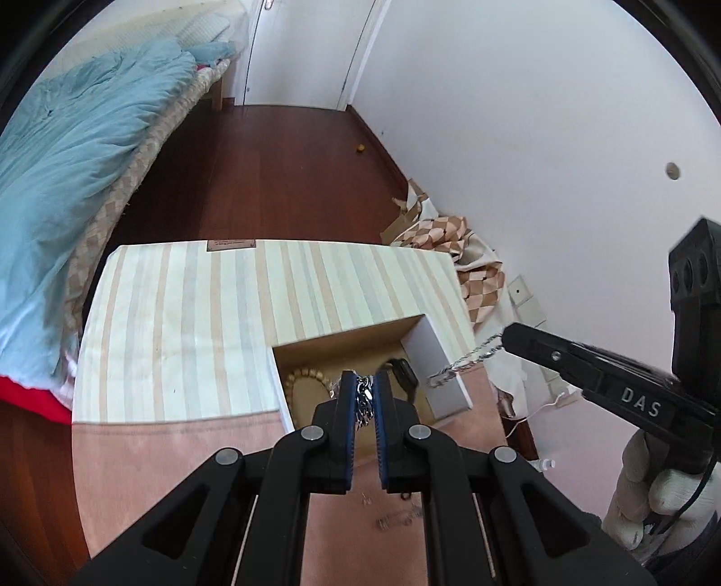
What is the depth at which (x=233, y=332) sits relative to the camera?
30.4cm

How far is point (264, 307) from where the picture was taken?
0.334m

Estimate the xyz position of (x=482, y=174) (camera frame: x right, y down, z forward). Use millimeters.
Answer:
(451, -491, 882)

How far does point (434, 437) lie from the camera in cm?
7.7

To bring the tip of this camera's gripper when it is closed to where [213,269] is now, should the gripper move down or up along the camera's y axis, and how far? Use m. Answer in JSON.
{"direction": "up", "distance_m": 0.084}

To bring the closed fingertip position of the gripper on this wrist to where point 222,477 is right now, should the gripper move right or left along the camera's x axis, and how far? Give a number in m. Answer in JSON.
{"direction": "left", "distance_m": 0.037}

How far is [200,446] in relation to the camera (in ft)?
0.736

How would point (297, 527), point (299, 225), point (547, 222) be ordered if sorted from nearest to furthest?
point (297, 527) < point (547, 222) < point (299, 225)

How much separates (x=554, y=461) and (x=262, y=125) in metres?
2.305

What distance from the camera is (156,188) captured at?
93.9cm

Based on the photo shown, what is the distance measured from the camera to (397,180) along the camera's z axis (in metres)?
1.436

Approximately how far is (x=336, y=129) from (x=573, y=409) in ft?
6.831

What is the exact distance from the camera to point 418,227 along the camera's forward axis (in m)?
0.862

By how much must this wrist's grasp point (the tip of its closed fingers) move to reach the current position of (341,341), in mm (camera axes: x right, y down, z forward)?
(-22, 2, 156)

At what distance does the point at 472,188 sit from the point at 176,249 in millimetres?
1006

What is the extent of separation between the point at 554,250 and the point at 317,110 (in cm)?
208.1

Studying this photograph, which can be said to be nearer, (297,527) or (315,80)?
(297,527)

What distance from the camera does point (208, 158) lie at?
114.8 centimetres

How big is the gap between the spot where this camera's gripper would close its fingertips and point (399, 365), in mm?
193

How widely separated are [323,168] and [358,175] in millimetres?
197

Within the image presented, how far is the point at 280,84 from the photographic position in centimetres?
159.8

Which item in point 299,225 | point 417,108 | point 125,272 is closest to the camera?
point 125,272

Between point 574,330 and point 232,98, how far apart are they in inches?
100.50

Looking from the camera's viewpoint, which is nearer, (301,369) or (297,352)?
(297,352)

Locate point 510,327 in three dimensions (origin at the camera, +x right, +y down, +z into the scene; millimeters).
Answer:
(91, 13, 152)

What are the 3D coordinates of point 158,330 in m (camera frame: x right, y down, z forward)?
(-0.249, 0.030, 0.270)

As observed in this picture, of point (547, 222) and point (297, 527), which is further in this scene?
point (547, 222)
